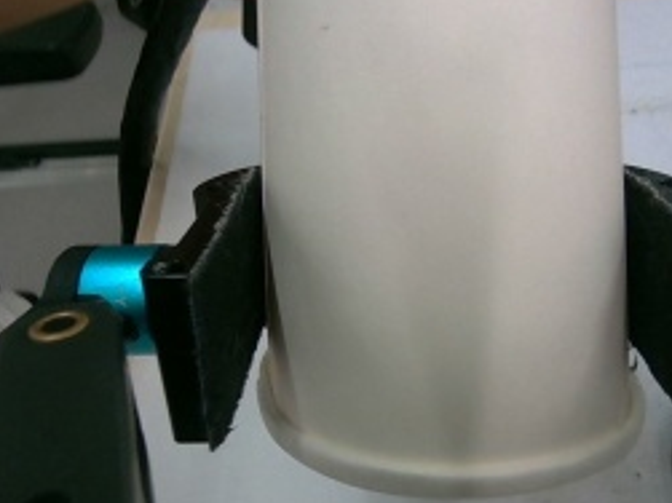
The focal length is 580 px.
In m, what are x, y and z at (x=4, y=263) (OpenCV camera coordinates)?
(-0.715, 0.025, 1.331)

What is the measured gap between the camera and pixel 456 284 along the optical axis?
0.268 ft

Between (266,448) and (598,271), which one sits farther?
(266,448)

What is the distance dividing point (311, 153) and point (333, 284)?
0.78 inches

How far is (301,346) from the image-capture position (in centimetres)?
9.3

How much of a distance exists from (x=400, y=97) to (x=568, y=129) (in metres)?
0.03

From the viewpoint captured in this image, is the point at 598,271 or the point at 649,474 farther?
the point at 649,474

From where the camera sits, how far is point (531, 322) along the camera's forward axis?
0.08 m

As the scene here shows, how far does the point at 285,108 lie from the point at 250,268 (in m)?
0.03

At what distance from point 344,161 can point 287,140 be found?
0.45 inches

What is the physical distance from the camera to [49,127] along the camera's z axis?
1.72 metres

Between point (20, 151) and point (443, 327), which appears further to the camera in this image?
point (20, 151)

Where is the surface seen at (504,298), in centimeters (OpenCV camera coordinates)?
(2.4, 0.7, 8.2)

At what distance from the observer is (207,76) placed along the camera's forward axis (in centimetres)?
43.5

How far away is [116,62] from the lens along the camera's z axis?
201.0 centimetres

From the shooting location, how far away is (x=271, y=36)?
0.302ft

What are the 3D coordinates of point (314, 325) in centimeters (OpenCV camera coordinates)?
(-0.3, 1.1, 9.0)

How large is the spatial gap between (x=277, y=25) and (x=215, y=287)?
41mm

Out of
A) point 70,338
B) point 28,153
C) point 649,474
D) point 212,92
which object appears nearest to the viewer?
point 70,338

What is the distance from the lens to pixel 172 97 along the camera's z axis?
0.42 meters

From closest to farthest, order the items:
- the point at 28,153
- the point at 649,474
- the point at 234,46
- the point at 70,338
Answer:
1. the point at 70,338
2. the point at 649,474
3. the point at 234,46
4. the point at 28,153

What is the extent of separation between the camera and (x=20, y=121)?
1758 mm
